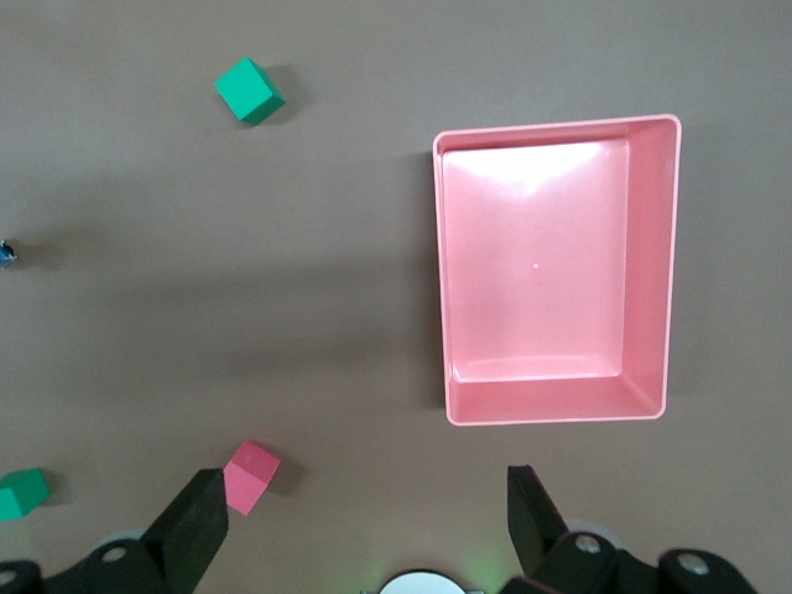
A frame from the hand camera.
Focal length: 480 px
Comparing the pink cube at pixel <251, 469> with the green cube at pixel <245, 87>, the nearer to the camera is the green cube.
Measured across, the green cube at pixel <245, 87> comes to 6cm.
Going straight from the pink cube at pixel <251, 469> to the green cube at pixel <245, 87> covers 48cm.
